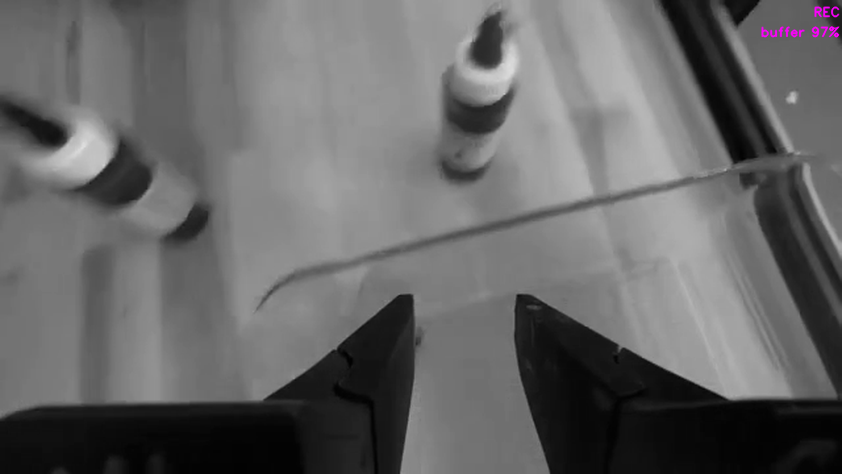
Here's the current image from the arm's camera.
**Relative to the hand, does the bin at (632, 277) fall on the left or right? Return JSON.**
{"answer": "right"}

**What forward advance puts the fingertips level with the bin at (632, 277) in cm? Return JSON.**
{"answer_cm": 13.2}

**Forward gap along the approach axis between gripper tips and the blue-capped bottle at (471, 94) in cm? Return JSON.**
{"answer_cm": 10.1}

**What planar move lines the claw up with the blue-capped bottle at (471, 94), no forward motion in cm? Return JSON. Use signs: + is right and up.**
{"right_cm": 0.9, "up_cm": 4.9}

